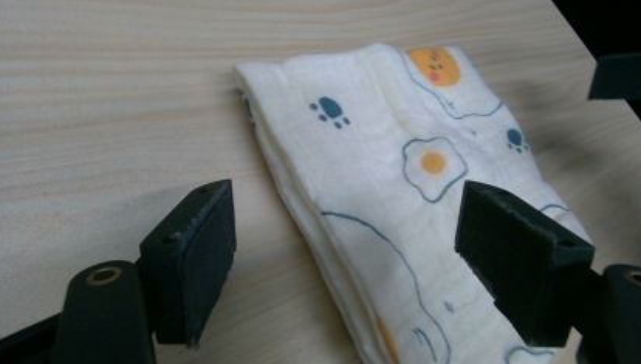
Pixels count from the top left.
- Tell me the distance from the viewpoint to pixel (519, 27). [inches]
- The depth is 11.0 inches.
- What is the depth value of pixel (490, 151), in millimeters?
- The depth is 174 millimeters.
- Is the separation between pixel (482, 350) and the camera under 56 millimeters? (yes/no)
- no
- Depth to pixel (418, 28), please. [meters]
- About 0.219 meters from the camera.
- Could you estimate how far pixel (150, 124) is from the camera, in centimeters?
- Maybe 12.3 centimeters.
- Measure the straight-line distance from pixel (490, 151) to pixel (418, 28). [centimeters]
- It comes to 9.8 centimeters.
